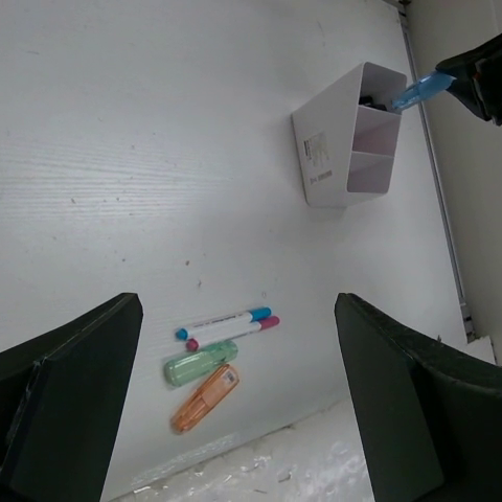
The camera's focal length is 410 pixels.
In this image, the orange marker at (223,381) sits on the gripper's left.
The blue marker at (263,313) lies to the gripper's right.
